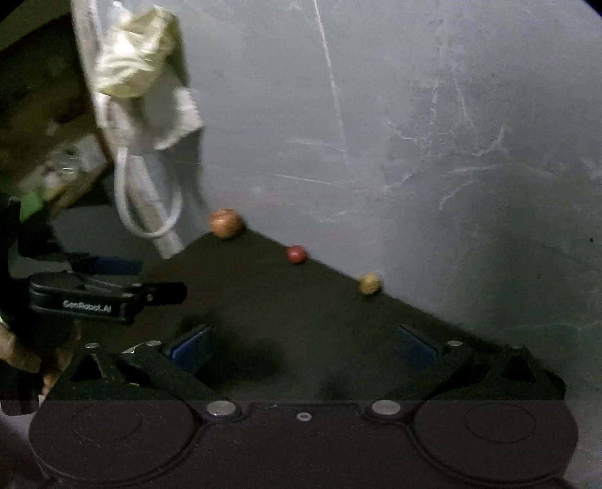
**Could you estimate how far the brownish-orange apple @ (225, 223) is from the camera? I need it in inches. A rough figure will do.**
around 22in

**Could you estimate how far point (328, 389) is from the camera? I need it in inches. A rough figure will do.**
around 11in

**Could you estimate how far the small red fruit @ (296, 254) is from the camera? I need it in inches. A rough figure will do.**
around 18in

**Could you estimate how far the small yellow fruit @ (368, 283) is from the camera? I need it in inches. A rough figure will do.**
around 15in

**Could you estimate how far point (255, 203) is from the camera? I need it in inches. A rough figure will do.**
around 20in

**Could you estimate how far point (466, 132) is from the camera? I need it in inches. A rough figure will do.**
around 7in

